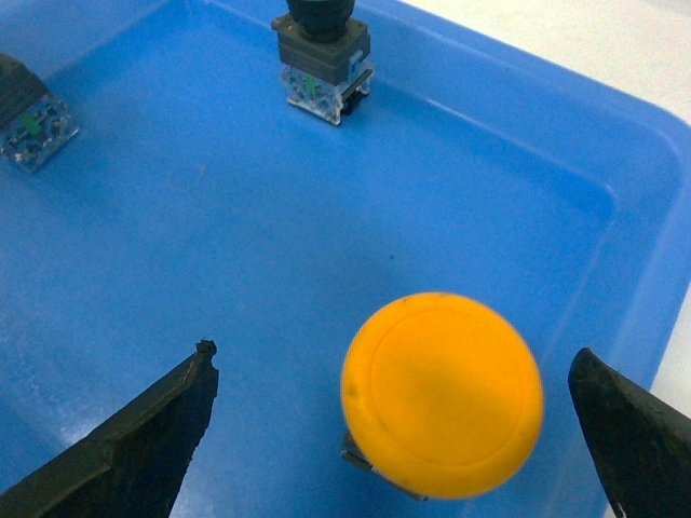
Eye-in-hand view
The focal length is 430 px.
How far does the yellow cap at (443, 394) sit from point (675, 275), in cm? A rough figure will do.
11 centimetres
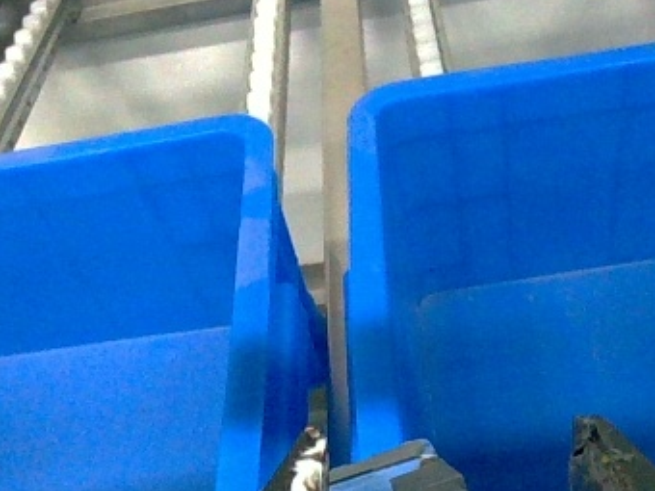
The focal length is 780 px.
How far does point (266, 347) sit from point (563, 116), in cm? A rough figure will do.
21 centimetres
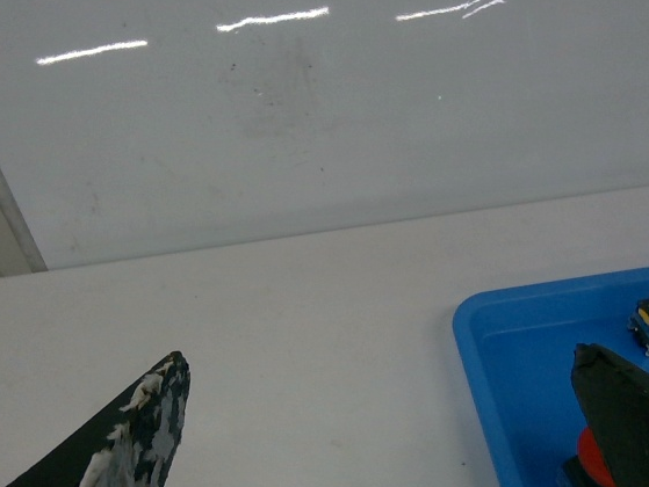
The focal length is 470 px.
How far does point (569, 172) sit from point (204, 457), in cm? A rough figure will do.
46 centimetres
